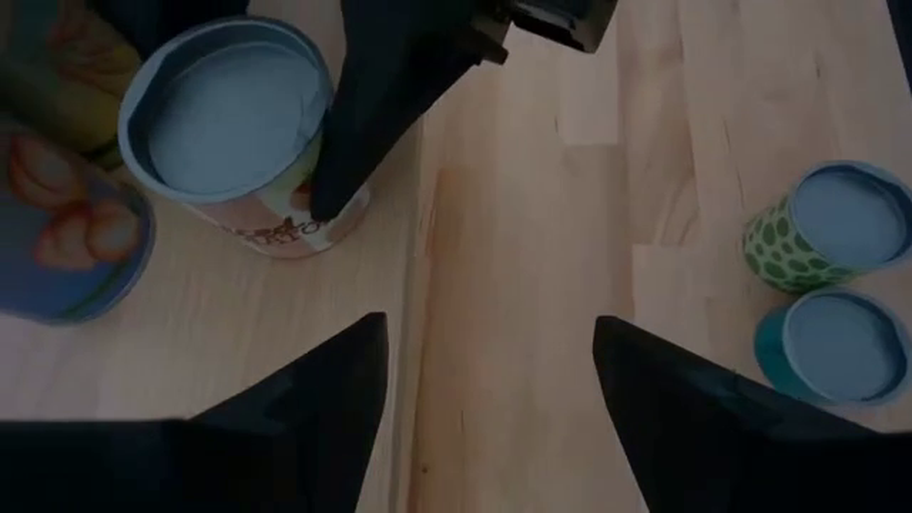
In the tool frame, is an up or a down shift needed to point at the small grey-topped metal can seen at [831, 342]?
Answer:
Move down.
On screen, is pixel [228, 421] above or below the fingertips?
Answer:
In the picture, pixel [228, 421] is below the fingertips.
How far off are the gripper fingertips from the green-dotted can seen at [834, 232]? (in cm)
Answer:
24 cm.
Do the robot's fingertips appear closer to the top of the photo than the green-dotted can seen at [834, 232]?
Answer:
No.
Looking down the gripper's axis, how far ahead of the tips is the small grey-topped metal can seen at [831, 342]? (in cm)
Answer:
Close to 13 cm.
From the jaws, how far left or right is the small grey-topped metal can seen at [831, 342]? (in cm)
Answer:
My estimate is 20 cm right.
